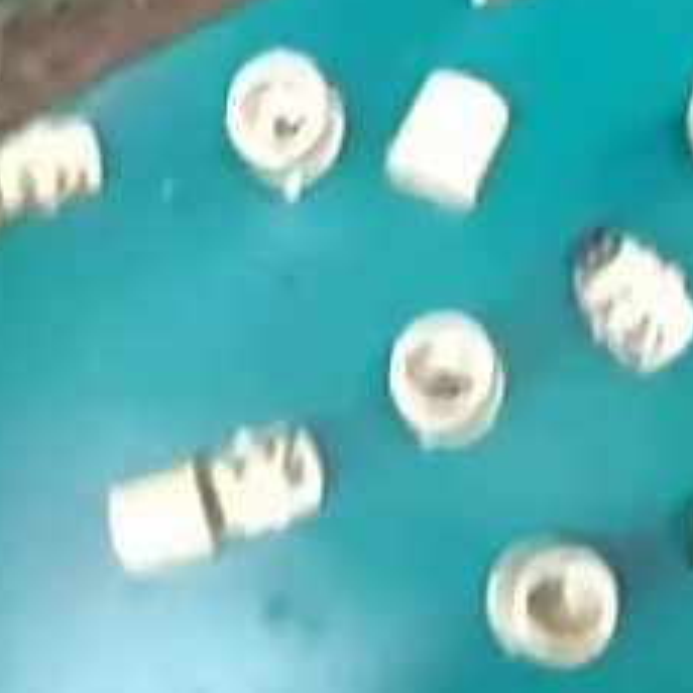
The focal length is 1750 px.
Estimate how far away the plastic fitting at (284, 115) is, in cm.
35.5
